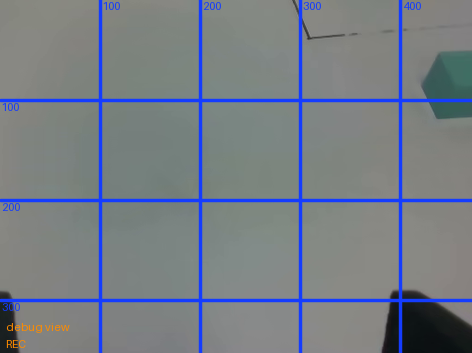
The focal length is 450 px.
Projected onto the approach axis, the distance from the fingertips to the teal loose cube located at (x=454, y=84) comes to 24.8 centimetres.
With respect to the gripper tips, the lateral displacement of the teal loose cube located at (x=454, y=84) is 19.6 centimetres to the right.
